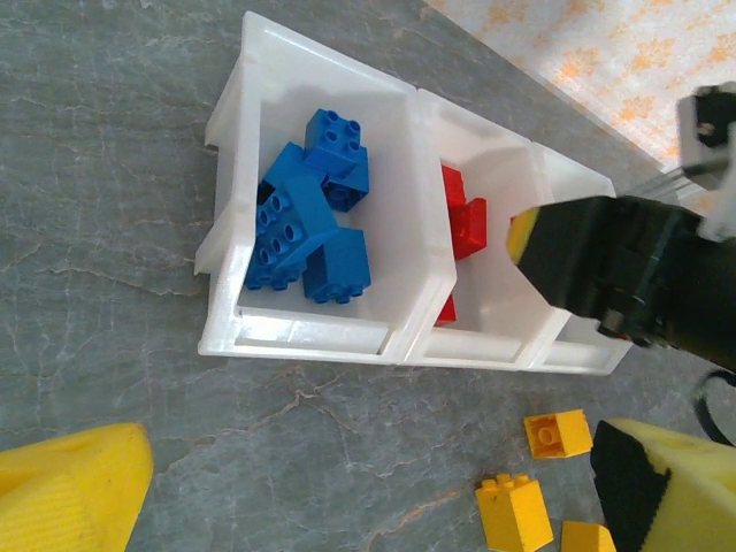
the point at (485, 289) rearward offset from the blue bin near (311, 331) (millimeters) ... 144
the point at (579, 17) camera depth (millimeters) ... 560
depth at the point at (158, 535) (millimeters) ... 210
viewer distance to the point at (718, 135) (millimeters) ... 201
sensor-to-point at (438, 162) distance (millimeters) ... 292
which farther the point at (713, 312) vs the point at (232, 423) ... point at (232, 423)
